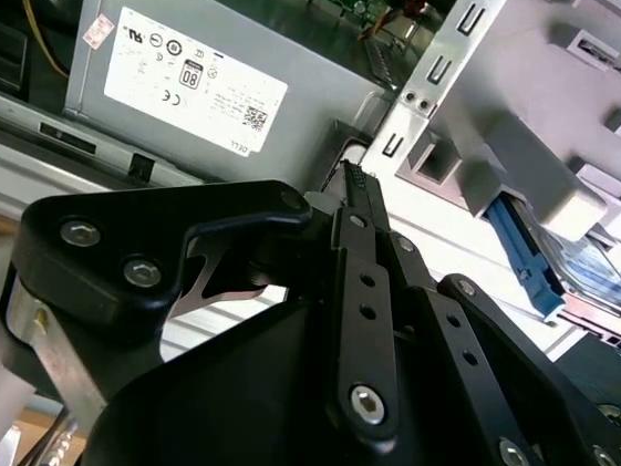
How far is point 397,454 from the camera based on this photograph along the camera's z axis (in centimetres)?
6.9

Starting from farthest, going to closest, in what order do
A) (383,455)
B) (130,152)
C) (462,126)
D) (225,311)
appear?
(225,311)
(462,126)
(130,152)
(383,455)

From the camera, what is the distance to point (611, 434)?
86mm

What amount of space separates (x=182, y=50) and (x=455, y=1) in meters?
0.117

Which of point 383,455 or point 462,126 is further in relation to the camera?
point 462,126

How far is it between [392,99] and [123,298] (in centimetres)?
16.0

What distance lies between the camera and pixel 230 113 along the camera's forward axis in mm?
207

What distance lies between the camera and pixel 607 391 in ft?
5.705

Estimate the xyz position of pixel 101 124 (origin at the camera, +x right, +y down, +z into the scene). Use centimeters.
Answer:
(-10.2, -5.3, 21.3)

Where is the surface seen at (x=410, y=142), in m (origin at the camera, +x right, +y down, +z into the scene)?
(0.045, -0.041, 0.195)

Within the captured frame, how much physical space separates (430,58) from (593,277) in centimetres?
21.3

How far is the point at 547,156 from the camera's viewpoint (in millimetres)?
273

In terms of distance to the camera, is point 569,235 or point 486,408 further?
point 569,235

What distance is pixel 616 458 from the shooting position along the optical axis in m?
0.080

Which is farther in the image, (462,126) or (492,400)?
(462,126)

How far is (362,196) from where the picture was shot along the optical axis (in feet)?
0.495

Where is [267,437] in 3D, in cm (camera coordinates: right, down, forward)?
(-0.6, 2.9, 6.3)

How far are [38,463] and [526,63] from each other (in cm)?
60.2

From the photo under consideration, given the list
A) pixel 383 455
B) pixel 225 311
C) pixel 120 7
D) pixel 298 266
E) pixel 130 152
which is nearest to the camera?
pixel 383 455

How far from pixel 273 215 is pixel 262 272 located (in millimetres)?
17

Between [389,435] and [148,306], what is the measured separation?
4.3 centimetres

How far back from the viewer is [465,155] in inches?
14.58

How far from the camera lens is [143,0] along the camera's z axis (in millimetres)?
182
